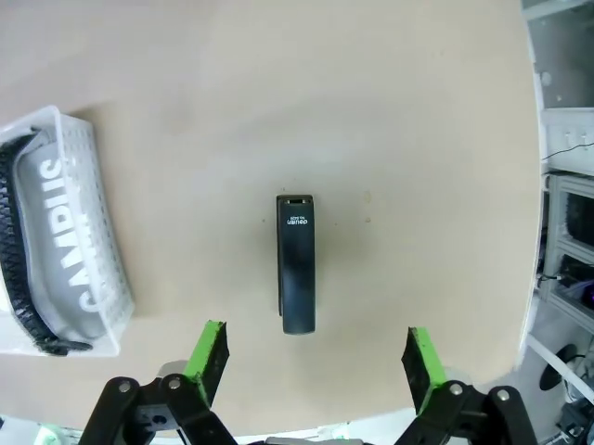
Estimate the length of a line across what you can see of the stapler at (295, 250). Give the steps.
Actual size ~ 11.5 cm
Opposite edges: (295, 194), (297, 333)
Size in pixels = sqrt((297 - 295)**2 + (333 - 194)**2) = 139 px
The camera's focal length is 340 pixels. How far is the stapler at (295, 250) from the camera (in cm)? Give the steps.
Distance = focal length * actual size / size in pixels = 340 * 11.5 / 139 = 28.1 cm
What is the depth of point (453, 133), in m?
0.27
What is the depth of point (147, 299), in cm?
31.7
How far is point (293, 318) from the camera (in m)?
0.27
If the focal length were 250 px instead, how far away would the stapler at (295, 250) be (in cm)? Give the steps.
Distance = focal length * actual size / size in pixels = 250 * 11.5 / 139 = 20.7 cm
